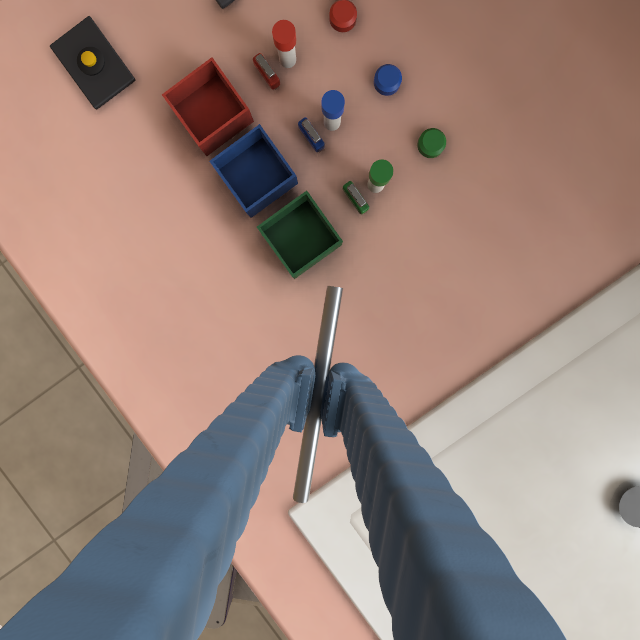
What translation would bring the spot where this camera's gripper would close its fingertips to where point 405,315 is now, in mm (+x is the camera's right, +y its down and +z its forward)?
(105, -59, 203)

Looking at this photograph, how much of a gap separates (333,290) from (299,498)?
15.4 centimetres

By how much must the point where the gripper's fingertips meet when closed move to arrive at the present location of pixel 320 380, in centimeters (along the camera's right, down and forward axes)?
(0.2, -0.9, 0.1)

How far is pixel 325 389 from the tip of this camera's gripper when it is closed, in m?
0.008

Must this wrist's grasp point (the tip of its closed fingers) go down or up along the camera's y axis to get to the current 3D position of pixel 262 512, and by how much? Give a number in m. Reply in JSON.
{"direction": "down", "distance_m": 0.185}

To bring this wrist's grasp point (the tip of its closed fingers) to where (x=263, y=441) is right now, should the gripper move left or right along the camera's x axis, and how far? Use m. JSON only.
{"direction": "left", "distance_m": 0.020}

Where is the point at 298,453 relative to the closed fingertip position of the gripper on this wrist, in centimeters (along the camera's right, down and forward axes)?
(-2.5, 11.1, 21.1)

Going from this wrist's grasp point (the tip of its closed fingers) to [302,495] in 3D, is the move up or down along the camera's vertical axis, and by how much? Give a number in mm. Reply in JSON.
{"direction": "down", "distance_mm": 75}

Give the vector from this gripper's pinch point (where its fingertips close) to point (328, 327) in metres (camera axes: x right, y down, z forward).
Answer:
(0.008, -0.048, -0.001)

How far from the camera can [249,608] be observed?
1.499 meters

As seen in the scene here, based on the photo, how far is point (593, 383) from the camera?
1.618ft

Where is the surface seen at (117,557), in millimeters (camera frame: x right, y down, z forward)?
(-37, 44, 77)

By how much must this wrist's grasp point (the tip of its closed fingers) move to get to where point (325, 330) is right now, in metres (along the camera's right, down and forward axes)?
(0.005, -0.046, -0.001)

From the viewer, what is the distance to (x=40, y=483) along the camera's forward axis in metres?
1.486

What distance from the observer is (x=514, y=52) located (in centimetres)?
48.8

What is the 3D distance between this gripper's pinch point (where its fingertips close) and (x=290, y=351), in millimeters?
210

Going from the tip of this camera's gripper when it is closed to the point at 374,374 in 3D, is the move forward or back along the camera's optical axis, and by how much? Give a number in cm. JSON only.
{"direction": "forward", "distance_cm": 20.7}

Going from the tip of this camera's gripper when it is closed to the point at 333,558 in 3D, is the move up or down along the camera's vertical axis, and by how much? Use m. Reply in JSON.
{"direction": "down", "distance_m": 0.238}
